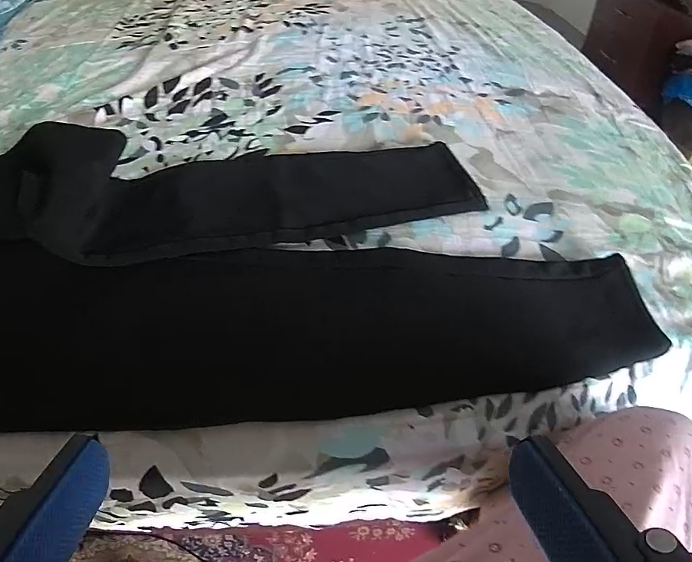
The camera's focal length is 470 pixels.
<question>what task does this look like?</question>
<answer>Probably folding or straightening clothes</answer>
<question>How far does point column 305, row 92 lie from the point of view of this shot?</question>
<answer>Approx. 65.8 cm</answer>
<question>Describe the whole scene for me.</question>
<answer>A black garment that looks like a pair of trousers is spread on a bed with a leaf-patterned sheet, one leg lying flat and the other bunched up toward the left. Two blue and black gripper fingers come in at the bottom corners, with pink patterned fabric at the lower right. A red patterned floor covering shows at the bottom edge and dark brown furniture stands at the top right.</answer>
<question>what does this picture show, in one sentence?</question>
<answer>A gripper's view of black trousers, or a similar garment, laid out on a bed with a leafy multicolored sheet.</answer>
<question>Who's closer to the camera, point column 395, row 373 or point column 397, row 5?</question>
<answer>Point column 395, row 373</answer>
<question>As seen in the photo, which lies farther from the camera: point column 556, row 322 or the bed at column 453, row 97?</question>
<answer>The bed at column 453, row 97</answer>
